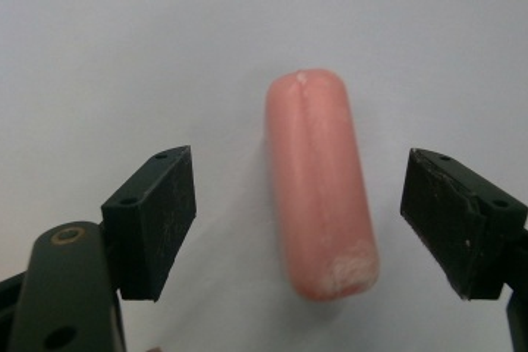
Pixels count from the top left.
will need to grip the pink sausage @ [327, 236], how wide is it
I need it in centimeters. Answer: About 2.9 centimeters.
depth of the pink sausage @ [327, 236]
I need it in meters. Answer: About 0.098 meters from the camera.
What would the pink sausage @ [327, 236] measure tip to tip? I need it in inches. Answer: Roughly 3.0 inches.
